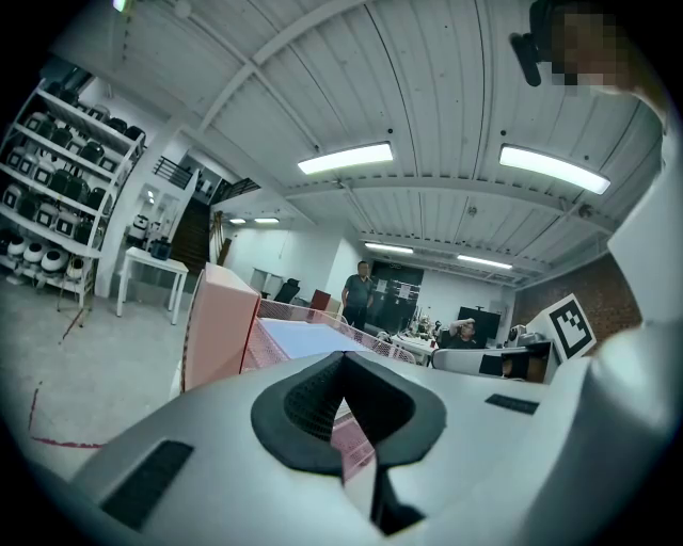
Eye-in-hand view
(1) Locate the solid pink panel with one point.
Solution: (219, 326)
